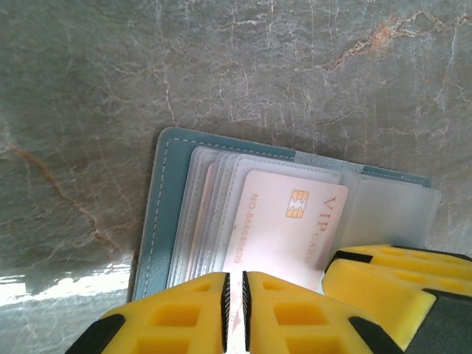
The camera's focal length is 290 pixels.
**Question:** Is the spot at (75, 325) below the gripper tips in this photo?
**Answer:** Yes

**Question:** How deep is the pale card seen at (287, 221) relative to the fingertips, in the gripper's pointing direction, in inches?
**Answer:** 1.1 inches

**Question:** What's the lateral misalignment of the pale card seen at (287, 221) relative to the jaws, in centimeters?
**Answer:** Right by 2.1 centimeters

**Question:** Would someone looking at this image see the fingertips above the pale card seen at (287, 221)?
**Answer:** No

